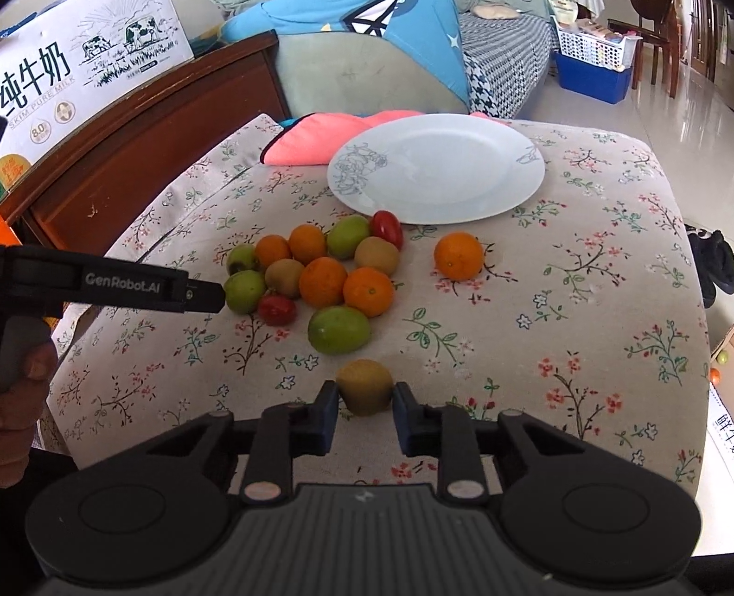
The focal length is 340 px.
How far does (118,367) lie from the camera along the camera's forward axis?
234 mm

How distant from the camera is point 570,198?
254 mm

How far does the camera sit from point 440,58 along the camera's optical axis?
377 millimetres

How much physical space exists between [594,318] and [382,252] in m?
0.141

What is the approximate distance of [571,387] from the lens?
15.8 cm

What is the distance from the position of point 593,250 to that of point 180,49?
23.16 inches

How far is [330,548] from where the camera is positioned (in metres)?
0.042

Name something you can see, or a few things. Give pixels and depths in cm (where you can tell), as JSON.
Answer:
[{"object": "cushioned chair", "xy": [368, 76], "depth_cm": 44.7}, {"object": "pink towel", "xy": [313, 138], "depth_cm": 38.0}, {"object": "empty white plate", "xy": [436, 166], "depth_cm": 30.8}, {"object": "milk carton box", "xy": [67, 66]}, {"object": "brown kiwi", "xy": [365, 386], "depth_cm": 13.7}]

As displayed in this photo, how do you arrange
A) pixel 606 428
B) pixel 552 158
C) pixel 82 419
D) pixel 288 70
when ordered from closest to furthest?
1. pixel 606 428
2. pixel 82 419
3. pixel 552 158
4. pixel 288 70

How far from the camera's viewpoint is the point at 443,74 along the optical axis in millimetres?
395

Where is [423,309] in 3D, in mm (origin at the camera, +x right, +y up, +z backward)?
(34, -7, -209)

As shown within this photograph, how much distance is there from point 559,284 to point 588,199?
11.6 cm

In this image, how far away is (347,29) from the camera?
0.390m

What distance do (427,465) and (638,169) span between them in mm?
360

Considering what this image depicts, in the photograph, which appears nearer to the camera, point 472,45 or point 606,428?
point 606,428

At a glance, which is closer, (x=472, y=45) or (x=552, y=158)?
(x=552, y=158)

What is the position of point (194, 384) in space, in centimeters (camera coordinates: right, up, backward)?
(-11.7, -5.8, -20.8)

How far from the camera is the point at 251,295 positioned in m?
0.227
